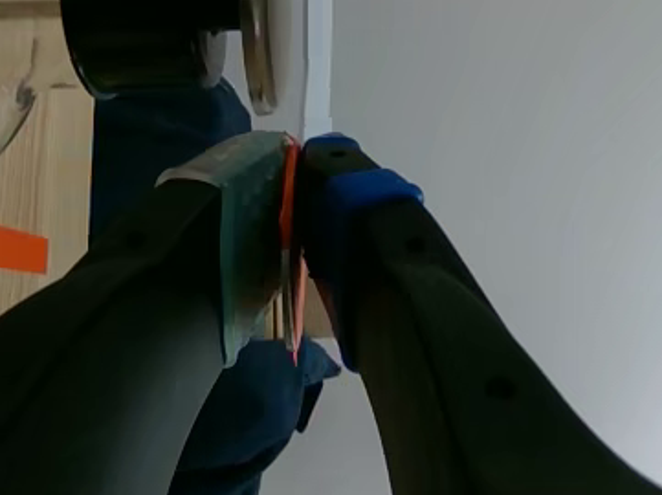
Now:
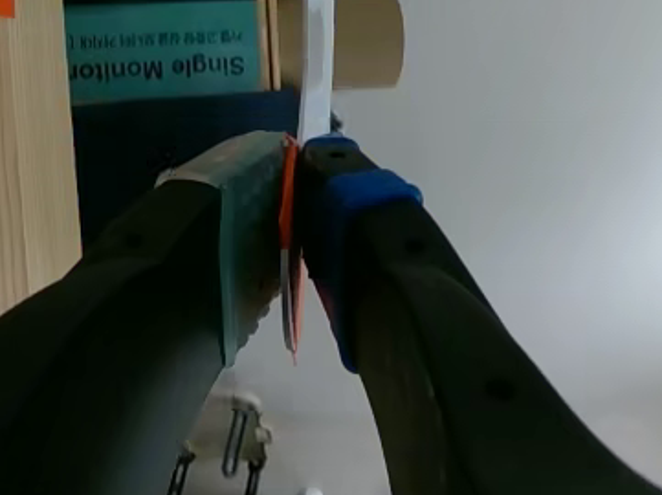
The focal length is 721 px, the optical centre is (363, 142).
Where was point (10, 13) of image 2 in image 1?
[42, 270]
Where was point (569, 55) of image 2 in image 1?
[566, 292]
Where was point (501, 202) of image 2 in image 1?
hidden
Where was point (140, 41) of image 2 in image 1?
hidden
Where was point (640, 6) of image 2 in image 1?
[630, 244]
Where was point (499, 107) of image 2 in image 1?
hidden
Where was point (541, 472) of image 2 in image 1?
on the gripper
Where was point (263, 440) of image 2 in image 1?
out of view
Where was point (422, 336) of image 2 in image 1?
on the gripper
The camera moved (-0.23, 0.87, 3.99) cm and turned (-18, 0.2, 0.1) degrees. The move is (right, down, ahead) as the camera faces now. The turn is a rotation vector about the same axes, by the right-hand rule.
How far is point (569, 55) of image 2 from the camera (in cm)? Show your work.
Match in image 1: (566, 292)
Lens distortion: small
Without the rotation = (566, 292) rotated by (18, -0.2, -0.1) degrees = (560, 63)
Shift in x = 560 - 569 = -9 px, too small to triangulate
Estimated depth ~ 108.2 cm
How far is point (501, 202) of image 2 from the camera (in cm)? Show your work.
Match in image 1: hidden, so can't triangulate
Estimated depth ~ 137.8 cm
